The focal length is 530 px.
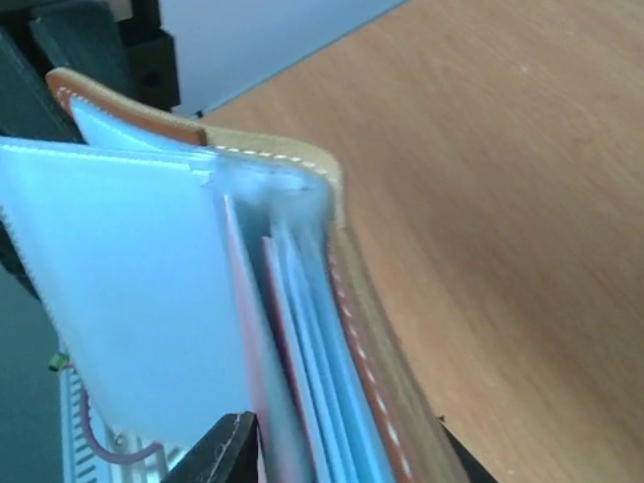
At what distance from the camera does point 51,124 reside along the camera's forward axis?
0.389 ft

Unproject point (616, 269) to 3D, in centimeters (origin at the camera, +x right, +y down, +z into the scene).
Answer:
(20.8, 2.0, 36.5)

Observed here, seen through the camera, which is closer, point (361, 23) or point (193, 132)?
point (193, 132)

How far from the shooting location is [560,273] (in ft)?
1.239

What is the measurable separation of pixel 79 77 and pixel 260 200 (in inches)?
2.36

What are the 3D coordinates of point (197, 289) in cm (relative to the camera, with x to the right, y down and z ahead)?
(-2.5, 1.0, 10.5)

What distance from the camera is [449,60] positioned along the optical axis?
0.551 metres

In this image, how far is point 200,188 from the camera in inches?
3.49

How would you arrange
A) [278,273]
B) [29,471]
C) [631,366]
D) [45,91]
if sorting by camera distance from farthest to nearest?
[29,471]
[631,366]
[45,91]
[278,273]

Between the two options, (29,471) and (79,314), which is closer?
(79,314)

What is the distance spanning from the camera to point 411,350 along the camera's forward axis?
38.3 cm

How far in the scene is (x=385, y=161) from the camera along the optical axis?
0.501 meters

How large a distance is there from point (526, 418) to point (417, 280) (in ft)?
0.430

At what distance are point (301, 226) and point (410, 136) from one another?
44.8 cm

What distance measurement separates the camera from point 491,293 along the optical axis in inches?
15.24

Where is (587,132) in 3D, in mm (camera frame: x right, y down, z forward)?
(224, -92, 440)

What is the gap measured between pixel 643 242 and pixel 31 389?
0.536 meters

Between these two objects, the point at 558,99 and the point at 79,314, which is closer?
the point at 79,314

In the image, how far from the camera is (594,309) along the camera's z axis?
355 millimetres

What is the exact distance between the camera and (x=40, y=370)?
0.497m

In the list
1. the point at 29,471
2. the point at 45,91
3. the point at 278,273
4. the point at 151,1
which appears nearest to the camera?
the point at 278,273

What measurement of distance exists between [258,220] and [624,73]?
0.491 meters

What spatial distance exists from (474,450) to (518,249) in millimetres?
155
